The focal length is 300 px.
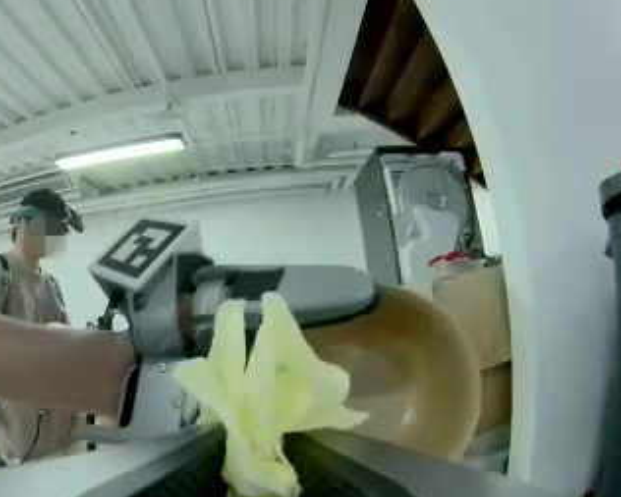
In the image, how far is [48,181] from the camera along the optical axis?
268.3cm

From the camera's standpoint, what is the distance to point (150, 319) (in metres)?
0.140

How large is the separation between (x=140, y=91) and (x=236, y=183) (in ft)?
5.292

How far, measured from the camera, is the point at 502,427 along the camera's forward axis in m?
0.743

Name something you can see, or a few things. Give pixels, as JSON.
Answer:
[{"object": "bunched yellow cloth", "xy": [256, 368]}]

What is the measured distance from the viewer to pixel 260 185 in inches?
139.72

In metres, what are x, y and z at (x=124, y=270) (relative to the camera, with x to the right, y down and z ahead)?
(-0.116, 0.012, 0.163)

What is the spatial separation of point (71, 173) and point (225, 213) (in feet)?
6.563

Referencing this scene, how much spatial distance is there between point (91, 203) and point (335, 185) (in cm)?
323.8

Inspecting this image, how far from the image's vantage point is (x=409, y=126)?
8.037 ft

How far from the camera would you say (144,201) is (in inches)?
136.55

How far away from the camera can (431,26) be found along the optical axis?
0.926m

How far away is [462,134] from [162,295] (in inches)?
100.96

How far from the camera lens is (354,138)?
10.085 ft

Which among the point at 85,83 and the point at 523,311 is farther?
the point at 85,83

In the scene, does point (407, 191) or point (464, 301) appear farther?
point (407, 191)

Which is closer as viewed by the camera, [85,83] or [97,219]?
[85,83]

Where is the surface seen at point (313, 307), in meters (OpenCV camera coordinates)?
(0.002, 0.030, 0.149)
